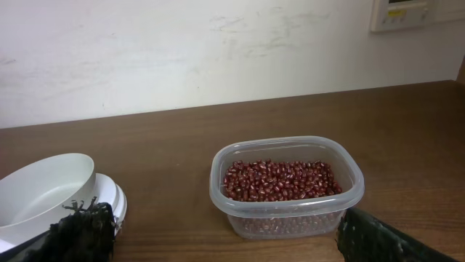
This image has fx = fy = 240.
What three-part shift, in the hand's frame, reaches the bowl seen at x=294, y=218? Give it in cm. 6.4 right; 10.9 down; 10.9 forward
